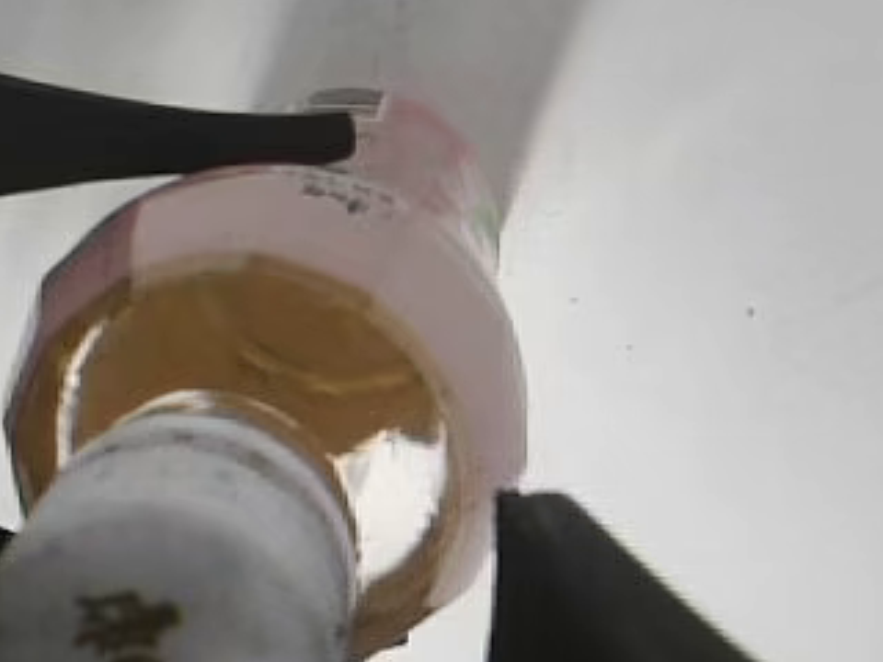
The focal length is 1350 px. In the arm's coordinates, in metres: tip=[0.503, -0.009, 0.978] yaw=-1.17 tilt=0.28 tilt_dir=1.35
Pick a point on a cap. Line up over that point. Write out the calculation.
Cap: at (169, 655)
Where the gripper would land: (230, 597)
Gap right in the image ≈ 0.000 m
Gap up in the image ≈ 0.005 m, ignoring height (the point only appears below the landing spot because of the viewpoint)
Image right, in the arm's axes = (cos(yaw), sin(yaw)) = (cos(-1.17), sin(-1.17)) = (0.390, -0.921)
Image up, in the arm's axes = (-sin(yaw), cos(yaw)) = (0.921, 0.390)
Move = gap right × image right + gap up × image up = 0.000 × (0.390, -0.921) + 0.005 × (0.921, 0.390) = (0.005, 0.002) m
New position = tip + move = (0.503, -0.009) + (0.005, 0.002) = (0.508, -0.007) m
Distance to move = √(0.005² + 0.002²) = 0.005 m
Already lined up (within 0.02 m)? 0.005 < 0.02, so yes
